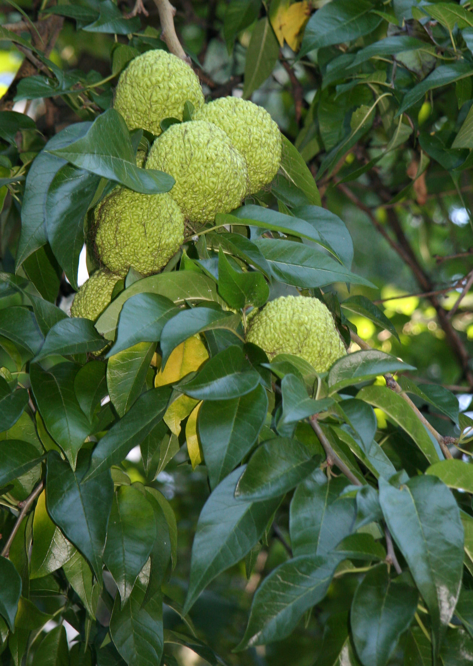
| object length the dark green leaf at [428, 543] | 144 mm |
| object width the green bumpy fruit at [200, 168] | 106 mm |
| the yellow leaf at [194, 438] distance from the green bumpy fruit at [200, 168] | 283 mm |
